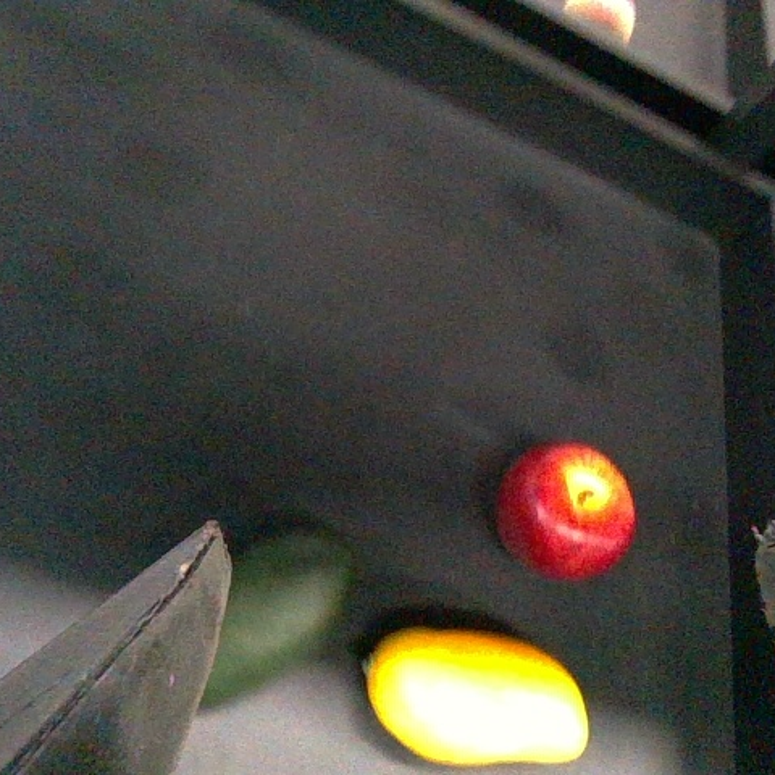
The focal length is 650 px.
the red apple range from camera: 382 millimeters.
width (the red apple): 87 millimeters.
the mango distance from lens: 323 millimeters.
